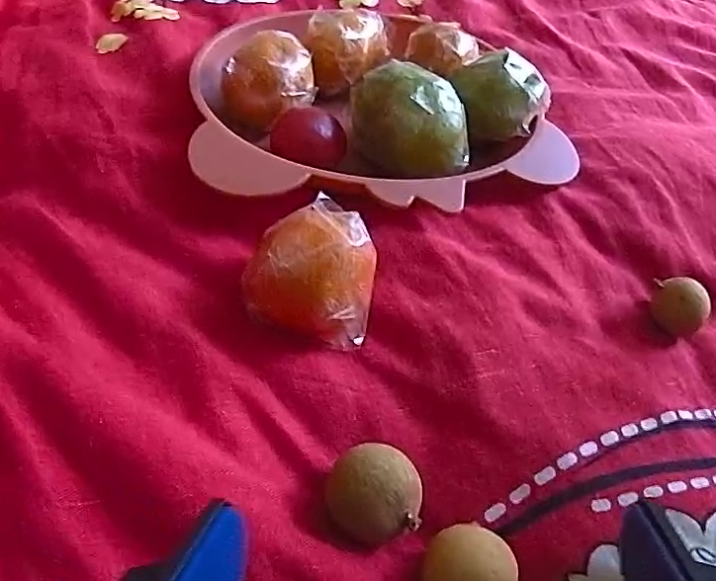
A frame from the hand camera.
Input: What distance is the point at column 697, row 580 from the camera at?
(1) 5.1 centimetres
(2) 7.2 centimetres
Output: 2
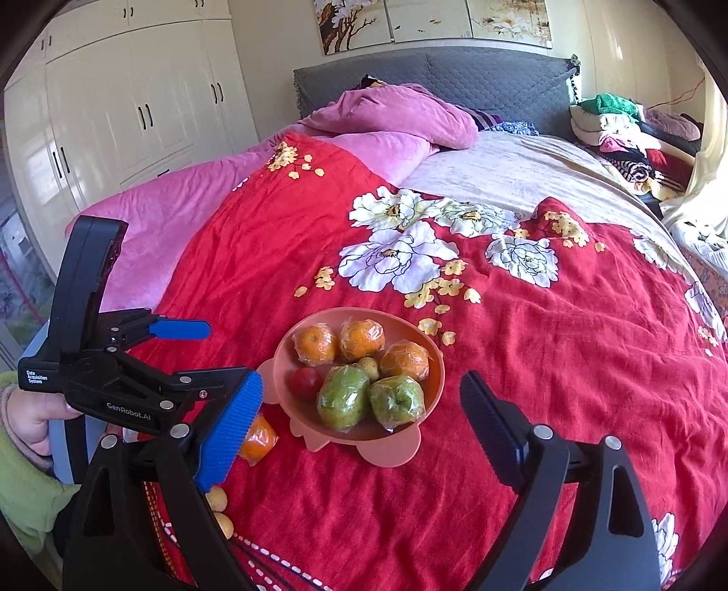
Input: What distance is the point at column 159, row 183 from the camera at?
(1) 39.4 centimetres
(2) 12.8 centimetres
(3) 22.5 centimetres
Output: 1
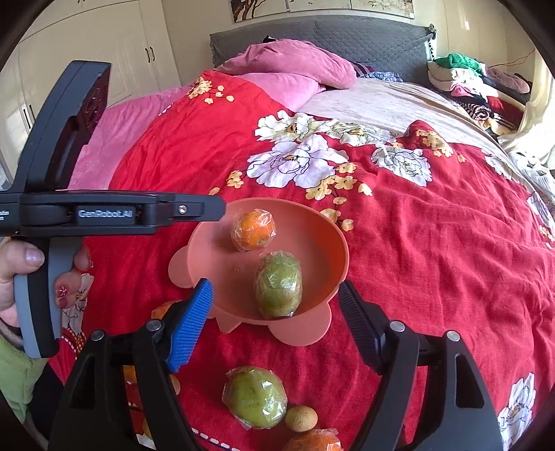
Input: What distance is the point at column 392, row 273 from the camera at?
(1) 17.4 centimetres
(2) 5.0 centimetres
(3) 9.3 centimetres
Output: 1
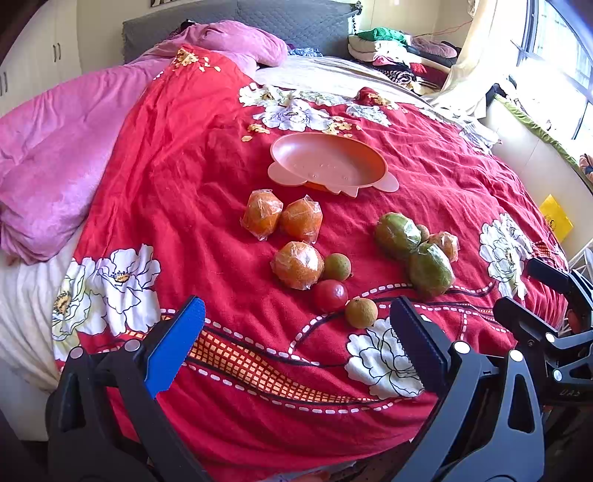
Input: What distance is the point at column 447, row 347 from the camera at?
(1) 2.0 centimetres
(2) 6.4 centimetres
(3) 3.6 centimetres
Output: 2
